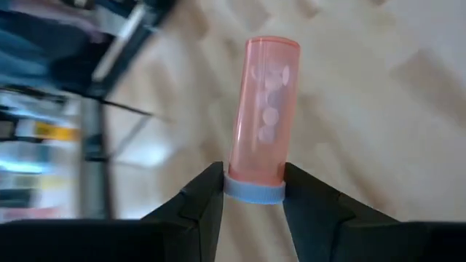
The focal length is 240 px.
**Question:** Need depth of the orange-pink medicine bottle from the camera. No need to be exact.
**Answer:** 9 cm

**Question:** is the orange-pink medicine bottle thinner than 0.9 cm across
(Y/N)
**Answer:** N

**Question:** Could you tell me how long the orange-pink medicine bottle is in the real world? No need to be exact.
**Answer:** 7 cm

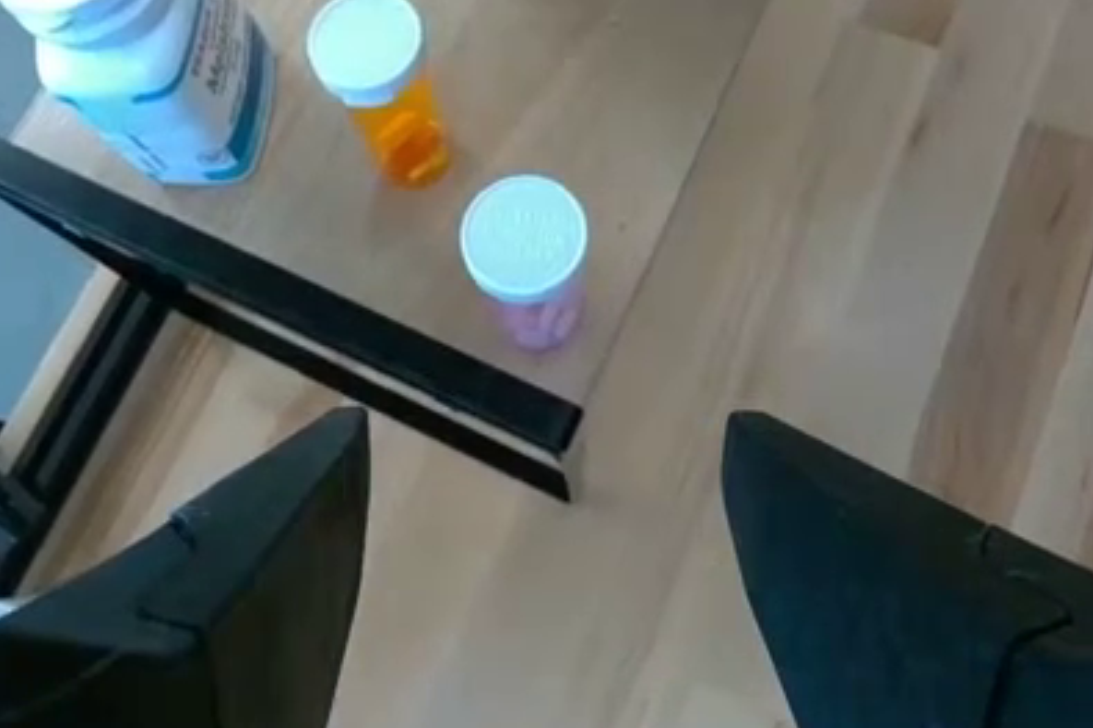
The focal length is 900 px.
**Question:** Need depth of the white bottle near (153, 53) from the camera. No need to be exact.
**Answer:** 21 cm

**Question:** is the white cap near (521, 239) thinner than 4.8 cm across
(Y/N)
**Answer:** Y

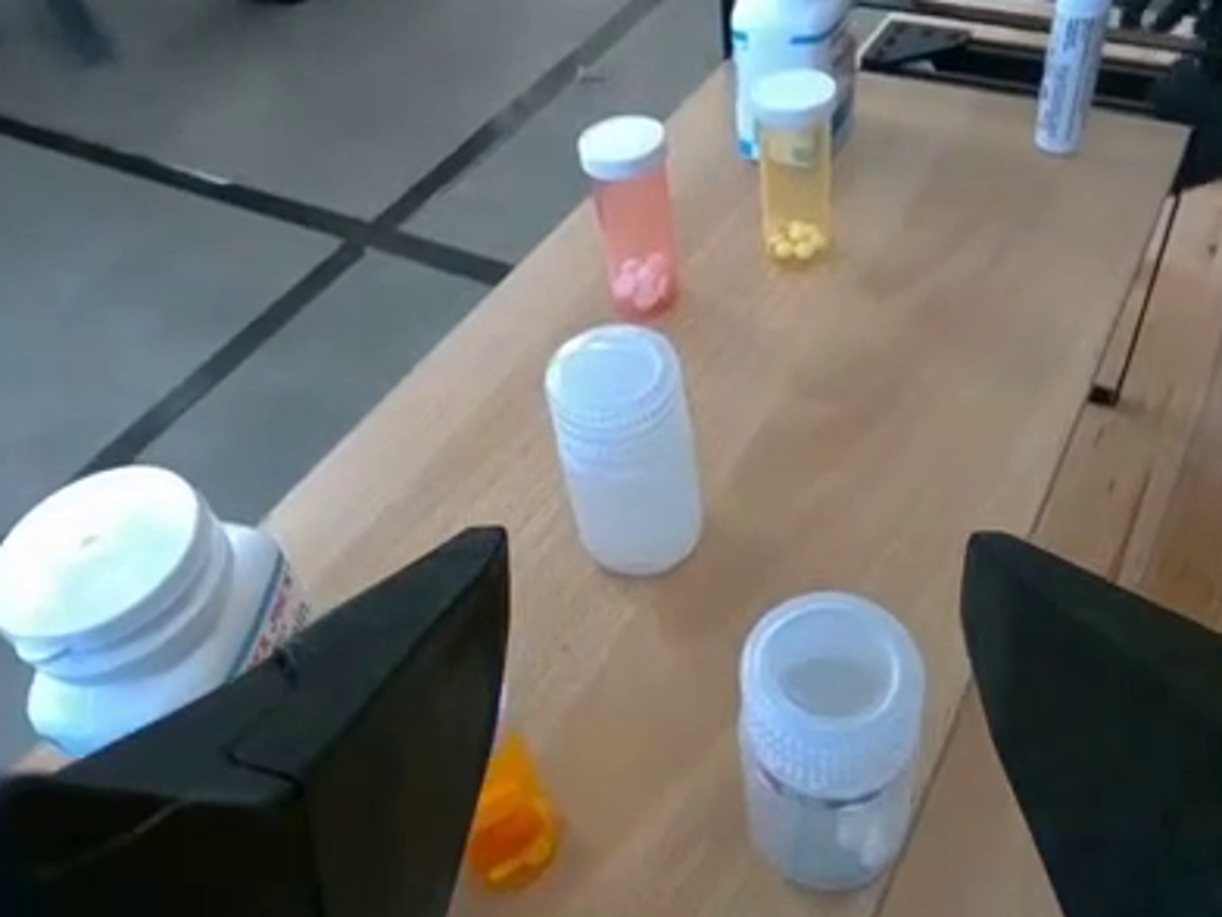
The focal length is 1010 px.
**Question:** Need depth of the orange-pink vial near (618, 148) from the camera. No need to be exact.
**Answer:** 31 cm

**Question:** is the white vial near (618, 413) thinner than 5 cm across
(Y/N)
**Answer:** Y

